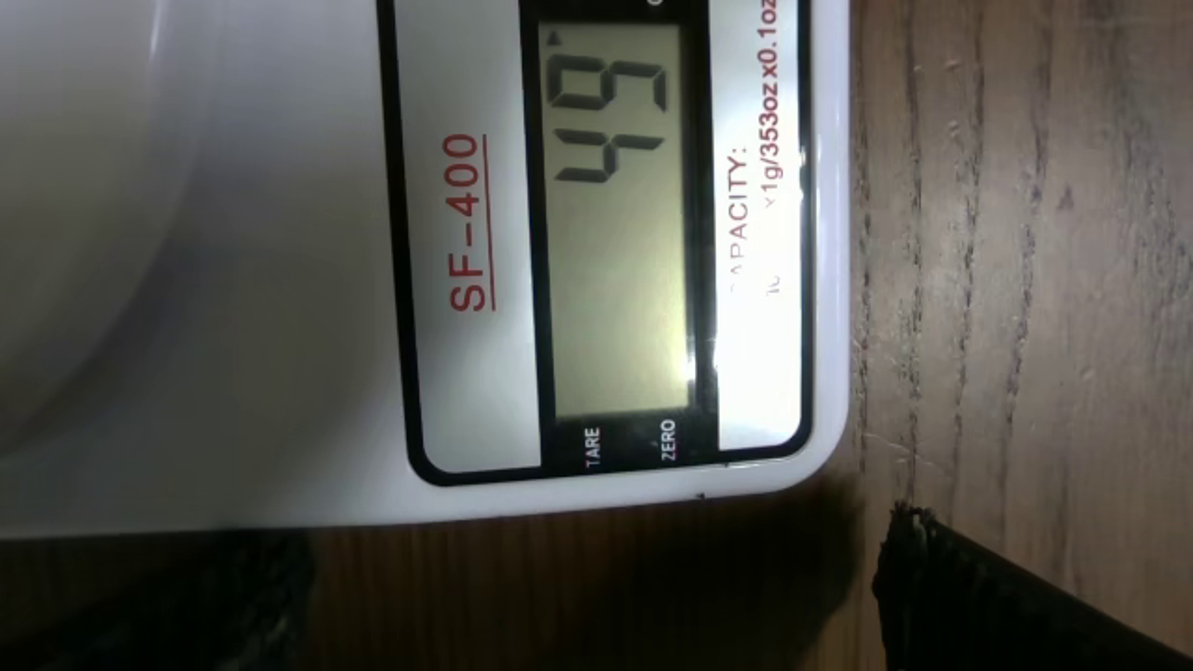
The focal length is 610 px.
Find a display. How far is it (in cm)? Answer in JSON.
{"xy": [610, 62], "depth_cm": 8.3}
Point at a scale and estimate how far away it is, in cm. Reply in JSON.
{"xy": [461, 299], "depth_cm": 8.3}
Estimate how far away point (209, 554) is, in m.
0.08
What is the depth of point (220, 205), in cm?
7.8
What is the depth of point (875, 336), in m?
0.10
